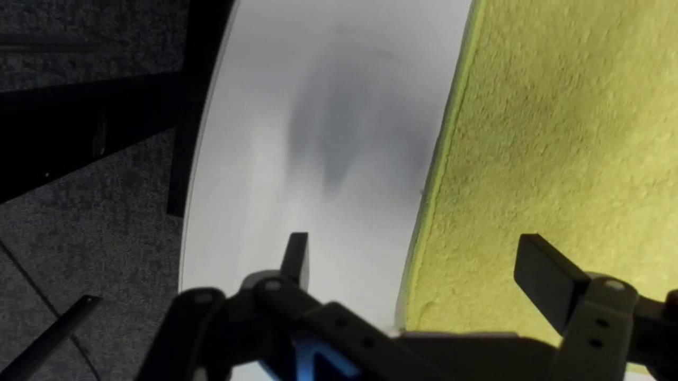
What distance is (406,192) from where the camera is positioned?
0.21 metres

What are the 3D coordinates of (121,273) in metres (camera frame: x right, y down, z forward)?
(-0.641, 0.238, 1.132)

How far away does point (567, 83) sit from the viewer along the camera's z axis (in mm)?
188

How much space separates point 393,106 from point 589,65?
0.09 m

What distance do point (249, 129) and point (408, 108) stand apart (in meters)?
0.08

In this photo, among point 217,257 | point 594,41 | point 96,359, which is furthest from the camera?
point 96,359

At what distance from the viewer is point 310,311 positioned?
9.6 cm

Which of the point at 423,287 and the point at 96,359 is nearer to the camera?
the point at 423,287

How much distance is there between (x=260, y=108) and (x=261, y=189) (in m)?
0.04

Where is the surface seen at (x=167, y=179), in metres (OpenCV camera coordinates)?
(-0.463, -0.034, 1.036)

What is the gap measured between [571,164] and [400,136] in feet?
0.30

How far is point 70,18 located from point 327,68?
94.7cm

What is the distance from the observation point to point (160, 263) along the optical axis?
112.3cm

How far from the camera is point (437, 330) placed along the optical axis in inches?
9.65

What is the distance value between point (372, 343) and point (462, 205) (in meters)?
0.14

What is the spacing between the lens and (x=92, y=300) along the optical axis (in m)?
0.35

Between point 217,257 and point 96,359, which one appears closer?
point 217,257

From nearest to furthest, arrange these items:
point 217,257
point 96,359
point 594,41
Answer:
point 594,41, point 217,257, point 96,359

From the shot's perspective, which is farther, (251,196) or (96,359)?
(96,359)

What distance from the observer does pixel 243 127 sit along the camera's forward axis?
19.6 cm

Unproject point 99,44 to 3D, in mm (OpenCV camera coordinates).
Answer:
(-543, -333, 875)

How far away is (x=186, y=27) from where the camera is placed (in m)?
0.88

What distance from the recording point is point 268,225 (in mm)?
215
